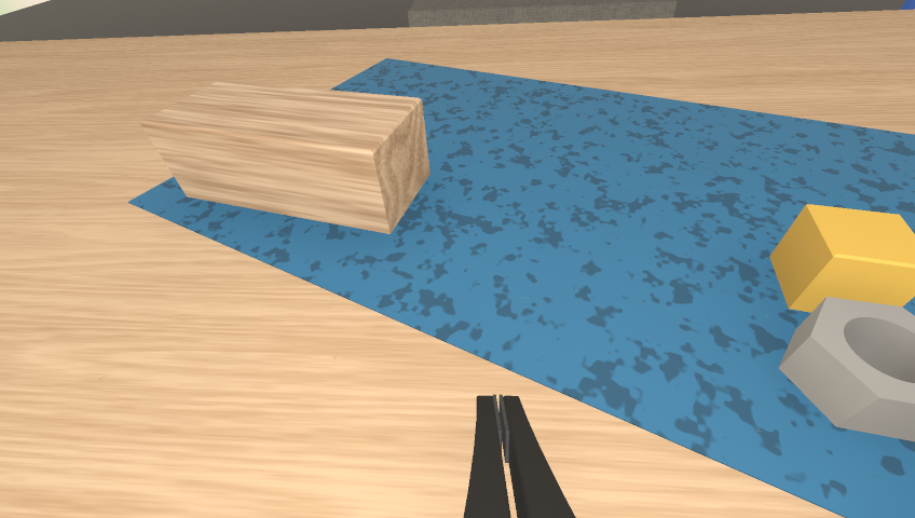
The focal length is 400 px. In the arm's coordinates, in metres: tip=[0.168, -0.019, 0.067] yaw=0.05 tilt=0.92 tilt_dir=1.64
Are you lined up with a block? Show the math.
Block: pixel (845, 258)
Spot straight below the gripper: (496, 419)
Offset right in the image ≈ 0.124 m
Offset up in the image ≈ 0.042 m
Image right, in the arm's axes = (cos(yaw), sin(yaw)) = (cos(0.05), sin(0.05)) = (0.999, 0.050)
Image up, in the arm's axes = (-sin(yaw), cos(yaw)) = (-0.050, 0.999)
Move = offset right * image right + offset up * image up = 0.124 * (0.999, 0.050) + 0.042 * (-0.050, 0.999) = (0.122, 0.048) m
New position = tip + move = (0.168, -0.019) + (0.122, 0.048) = (0.290, 0.029) m
Distance to move = sqrt(0.122^2 + 0.048^2) = 0.131 m
Lined up (within 0.02 m)? 0.131 >= 0.02, so no
